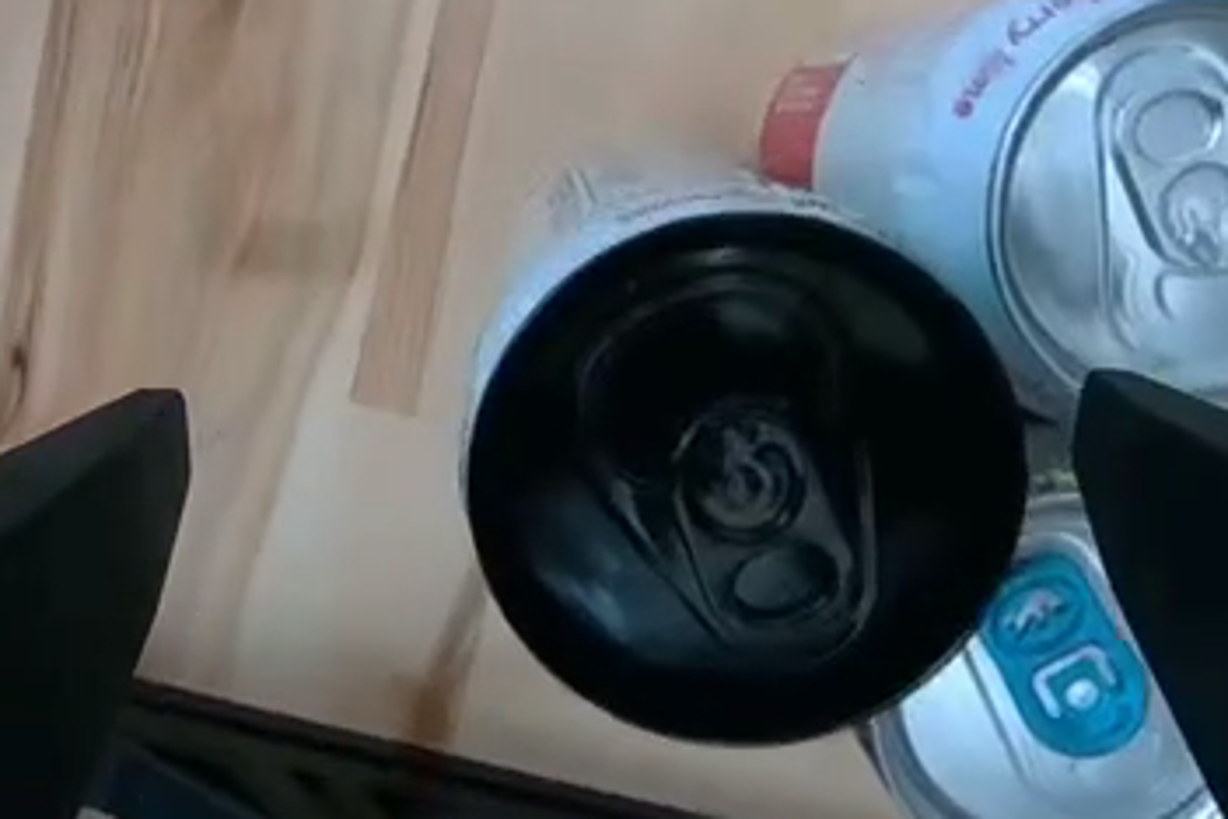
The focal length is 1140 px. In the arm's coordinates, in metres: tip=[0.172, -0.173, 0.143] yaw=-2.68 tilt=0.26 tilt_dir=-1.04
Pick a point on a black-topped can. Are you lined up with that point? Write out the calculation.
Black-topped can: at (739, 463)
Spot straight below the gripper: (610, 434)
Error right in the picture ≈ 0.013 m
Error up in the picture ≈ -0.003 m
Picture right, in the arm's axes = (cos(yaw), sin(yaw)) = (cos(-2.68), sin(-2.68)) = (-0.895, -0.445)
Picture up, in the arm's axes = (-sin(yaw), cos(yaw)) = (0.445, -0.895)
Move = error right × picture right + error up × picture up = 0.013 × (-0.895, -0.445) + (-0.003) × (0.445, -0.895) = (-0.013, -0.003) m
New position = tip + move = (0.172, -0.173) + (-0.013, -0.003) = (0.159, -0.176) m
Distance to move = √((-0.013)² + (-0.003)²) = 0.013 m
Lined up (within 0.02 m)? 0.013 < 0.02, so yes
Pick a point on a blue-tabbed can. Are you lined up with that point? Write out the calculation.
Blue-tabbed can: at (1054, 698)
Spot straight below the gripper: (610, 434)
Error right in the picture ≈ 0.056 m
Error up in the picture ≈ -0.038 m
Picture right, in the arm's axes = (cos(yaw), sin(yaw)) = (cos(-2.68), sin(-2.68)) = (-0.895, -0.445)
Picture up, in the arm's axes = (-sin(yaw), cos(yaw)) = (0.445, -0.895)
Move = error right × picture right + error up × picture up = 0.056 × (-0.895, -0.445) + (-0.038) × (0.445, -0.895) = (-0.067, 0.009) m
New position = tip + move = (0.172, -0.173) + (-0.067, 0.009) = (0.105, -0.164) m
Distance to move = √((-0.067)² + 0.009²) = 0.068 m
Lined up (within 0.02 m)? 0.068 ≥ 0.02, so no
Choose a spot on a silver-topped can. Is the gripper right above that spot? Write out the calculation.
Silver-topped can: at (1131, 180)
Spot straight below the gripper: (610, 434)
Error right in the picture ≈ 0.067 m
Error up in the picture ≈ 0.024 m
Picture right, in the arm's axes = (cos(yaw), sin(yaw)) = (cos(-2.68), sin(-2.68)) = (-0.895, -0.445)
Picture up, in the arm's axes = (-sin(yaw), cos(yaw)) = (0.445, -0.895)
Move = error right × picture right + error up × picture up = 0.067 × (-0.895, -0.445) + 0.024 × (0.445, -0.895) = (-0.049, -0.051) m
New position = tip + move = (0.172, -0.173) + (-0.049, -0.051) = (0.123, -0.224) m
Distance to move = √((-0.049)² + (-0.051)²) = 0.071 m
Lined up (within 0.02 m)? 0.071 ≥ 0.02, so no
